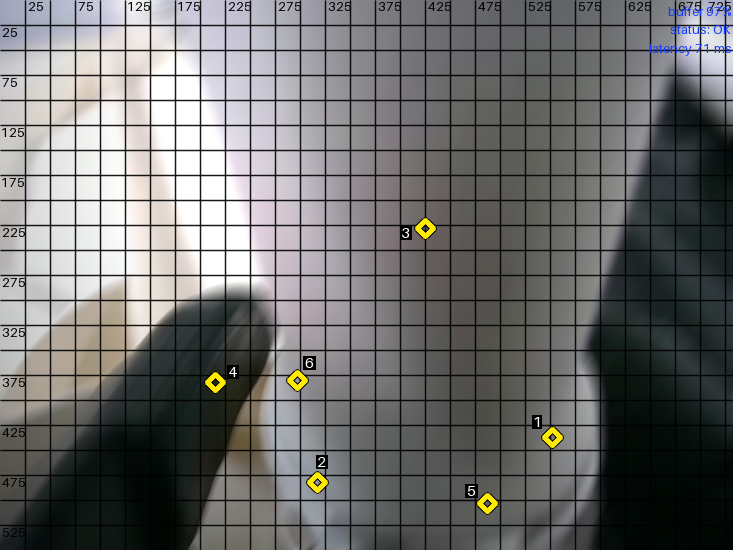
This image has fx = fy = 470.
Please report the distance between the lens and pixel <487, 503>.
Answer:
58 millimeters.
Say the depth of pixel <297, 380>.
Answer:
62 millimeters.
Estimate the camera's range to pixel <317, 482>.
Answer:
63 millimeters.
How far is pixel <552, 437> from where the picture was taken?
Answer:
61 millimeters.
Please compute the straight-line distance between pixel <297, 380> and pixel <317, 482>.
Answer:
14 millimeters.
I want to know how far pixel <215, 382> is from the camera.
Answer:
65 millimeters.
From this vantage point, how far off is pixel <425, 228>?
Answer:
50 millimeters.
